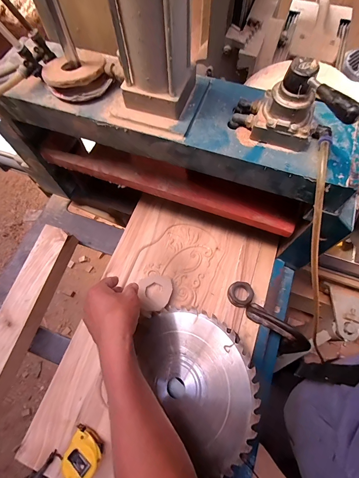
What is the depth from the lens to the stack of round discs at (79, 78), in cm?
35.0
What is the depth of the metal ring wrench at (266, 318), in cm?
46.3
